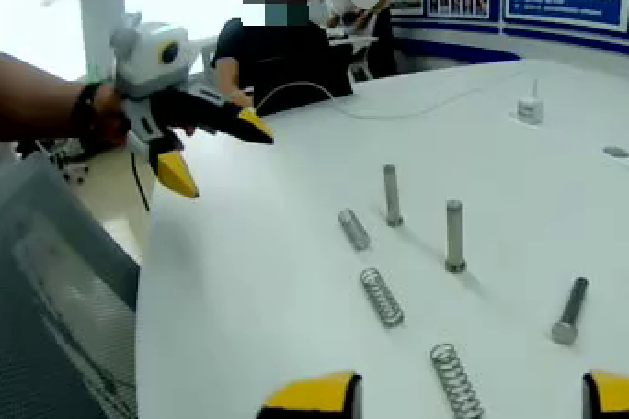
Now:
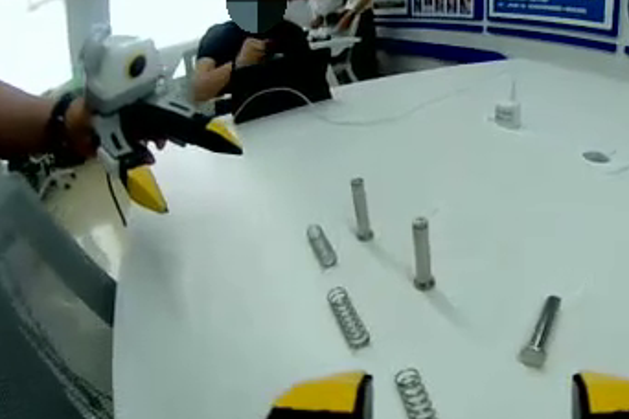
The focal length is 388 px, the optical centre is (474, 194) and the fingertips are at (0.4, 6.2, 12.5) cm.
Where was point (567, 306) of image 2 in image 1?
[594, 289]
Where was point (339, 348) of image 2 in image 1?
[372, 326]
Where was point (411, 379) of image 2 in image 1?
[446, 354]
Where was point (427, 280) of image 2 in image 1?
[459, 263]
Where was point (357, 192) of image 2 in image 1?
[389, 178]
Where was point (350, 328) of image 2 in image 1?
[384, 307]
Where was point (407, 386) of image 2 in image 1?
[442, 361]
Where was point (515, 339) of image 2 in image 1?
[546, 318]
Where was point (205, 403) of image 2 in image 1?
[228, 389]
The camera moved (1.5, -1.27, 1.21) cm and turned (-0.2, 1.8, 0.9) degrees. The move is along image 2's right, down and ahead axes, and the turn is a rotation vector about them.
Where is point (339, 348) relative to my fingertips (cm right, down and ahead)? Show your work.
Match in image 1: (372, 326)
Lens distortion: too large to triangulate
Depth ≈ 23.6 cm
Right of the camera ≈ -9.1 cm
Down from the camera ≈ 10.4 cm
From the fingertips = (right, down, depth) − fingertips = (-9.1, 10.4, 23.6) − (0.4, 6.2, 12.5) = (-9.5, 4.2, 11.1) cm
Would the fingertips close on that exact spot? no
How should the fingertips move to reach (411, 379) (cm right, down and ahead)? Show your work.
Match in image 1: (446, 354)
Lens distortion: too large to triangulate
Depth ≈ 21.5 cm
Right of the camera ≈ -3.8 cm
Down from the camera ≈ 11.3 cm
From the fingertips = (right, down, depth) − fingertips = (-3.8, 11.3, 21.5) − (0.4, 6.2, 12.5) = (-4.2, 5.1, 9.0) cm
Would the fingertips close on that exact spot? no
